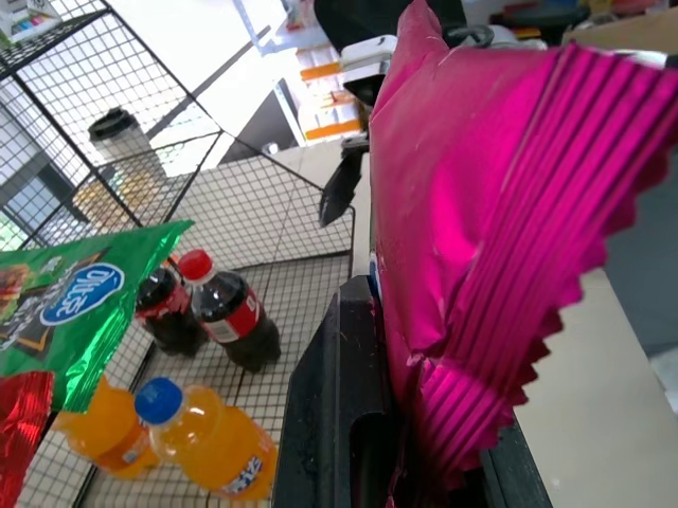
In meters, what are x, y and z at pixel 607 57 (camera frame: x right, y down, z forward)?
(0.026, -0.019, 0.039)

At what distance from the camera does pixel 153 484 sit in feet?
1.263

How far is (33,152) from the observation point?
895mm

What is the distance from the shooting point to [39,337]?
9.03 inches

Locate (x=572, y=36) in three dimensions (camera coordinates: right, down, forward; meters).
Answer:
(0.704, -0.675, 1.240)

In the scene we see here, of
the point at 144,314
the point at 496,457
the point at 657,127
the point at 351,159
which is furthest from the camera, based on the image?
the point at 144,314

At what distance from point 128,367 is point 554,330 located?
0.547 m

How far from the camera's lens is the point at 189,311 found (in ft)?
1.476

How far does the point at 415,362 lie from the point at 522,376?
0.014 m

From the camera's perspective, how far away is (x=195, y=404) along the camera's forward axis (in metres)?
0.291

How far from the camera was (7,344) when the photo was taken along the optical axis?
237 mm

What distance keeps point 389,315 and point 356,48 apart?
10.59 inches

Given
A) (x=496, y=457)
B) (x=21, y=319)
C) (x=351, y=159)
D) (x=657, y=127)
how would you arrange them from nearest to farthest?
(x=657, y=127) → (x=496, y=457) → (x=21, y=319) → (x=351, y=159)

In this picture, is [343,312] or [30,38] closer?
[343,312]

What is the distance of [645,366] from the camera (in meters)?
0.340

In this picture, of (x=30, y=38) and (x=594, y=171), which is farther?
(x=30, y=38)

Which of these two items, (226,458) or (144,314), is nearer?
(226,458)

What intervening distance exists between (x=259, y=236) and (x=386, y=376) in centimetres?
55.4

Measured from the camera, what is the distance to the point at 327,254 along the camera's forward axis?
1.758 ft

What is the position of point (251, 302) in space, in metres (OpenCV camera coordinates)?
(-0.085, 0.042, 0.400)

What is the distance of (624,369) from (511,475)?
36.0cm

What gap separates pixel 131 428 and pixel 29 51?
0.315 m

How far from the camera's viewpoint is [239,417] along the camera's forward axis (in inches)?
12.72
